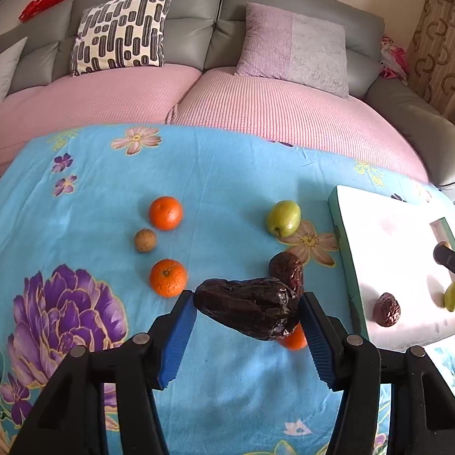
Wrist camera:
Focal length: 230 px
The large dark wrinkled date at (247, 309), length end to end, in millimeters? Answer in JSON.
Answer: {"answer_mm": 52}
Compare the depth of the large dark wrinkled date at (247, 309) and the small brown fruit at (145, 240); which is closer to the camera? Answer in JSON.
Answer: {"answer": "large dark wrinkled date"}
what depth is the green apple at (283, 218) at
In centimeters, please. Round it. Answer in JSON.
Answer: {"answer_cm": 25}
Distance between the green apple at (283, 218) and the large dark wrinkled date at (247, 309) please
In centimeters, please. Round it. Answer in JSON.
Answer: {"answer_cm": 17}
